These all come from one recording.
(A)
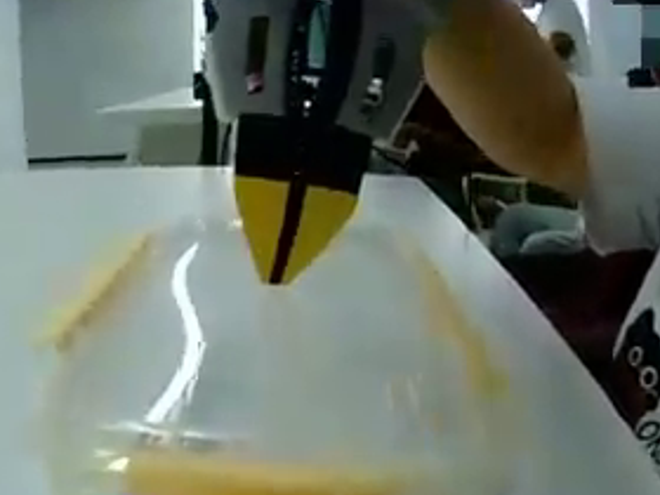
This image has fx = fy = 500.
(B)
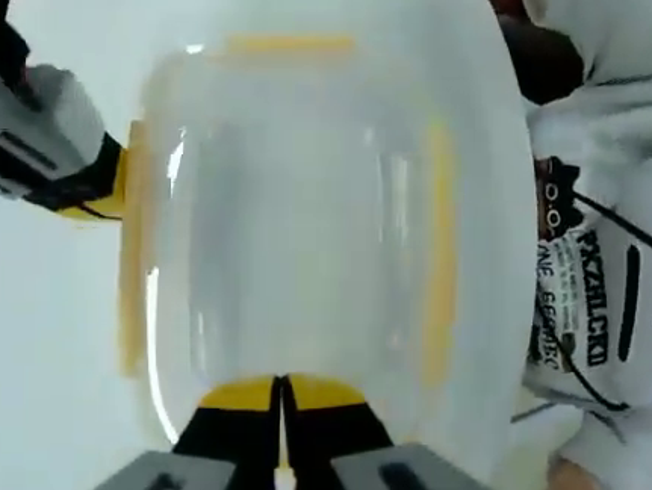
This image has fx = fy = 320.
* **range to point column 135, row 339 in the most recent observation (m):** 0.189
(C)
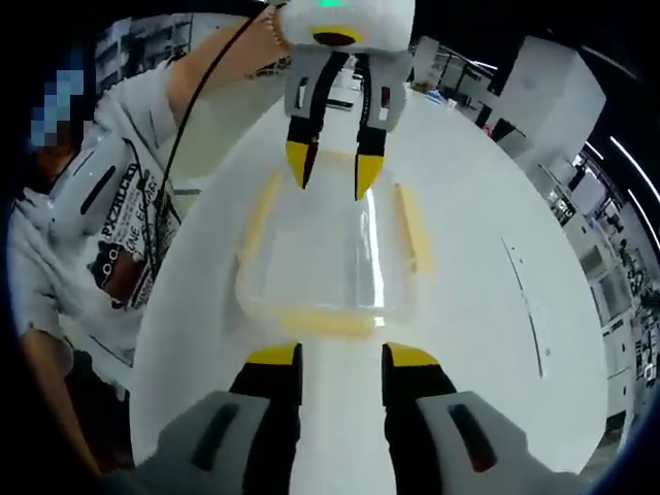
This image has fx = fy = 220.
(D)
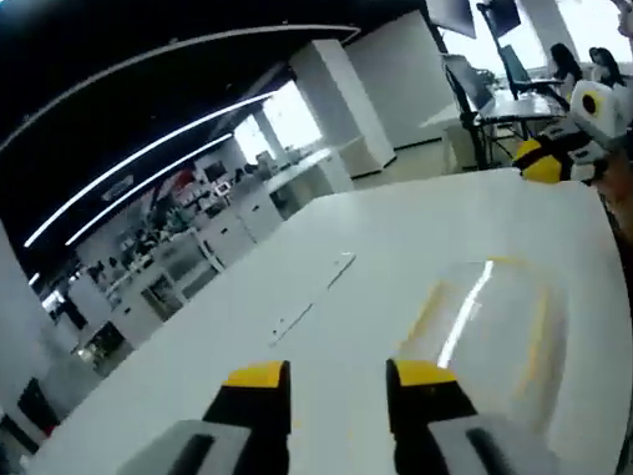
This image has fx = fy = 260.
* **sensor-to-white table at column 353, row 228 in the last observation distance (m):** 0.786
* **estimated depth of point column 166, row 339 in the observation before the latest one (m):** 0.158
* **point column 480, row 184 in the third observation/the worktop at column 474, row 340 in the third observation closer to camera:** worktop at column 474, row 340 in the third observation
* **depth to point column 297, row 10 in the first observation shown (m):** 0.154
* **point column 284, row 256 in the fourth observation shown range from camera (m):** 0.862
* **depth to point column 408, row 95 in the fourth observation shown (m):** 4.192
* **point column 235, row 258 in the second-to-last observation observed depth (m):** 0.233
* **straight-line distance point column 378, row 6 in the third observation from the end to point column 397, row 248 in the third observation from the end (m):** 0.201
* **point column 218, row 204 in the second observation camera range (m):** 0.197
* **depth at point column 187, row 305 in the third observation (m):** 0.186
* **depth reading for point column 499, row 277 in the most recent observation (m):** 0.334
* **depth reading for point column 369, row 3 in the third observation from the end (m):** 0.212
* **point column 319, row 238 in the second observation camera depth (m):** 0.205
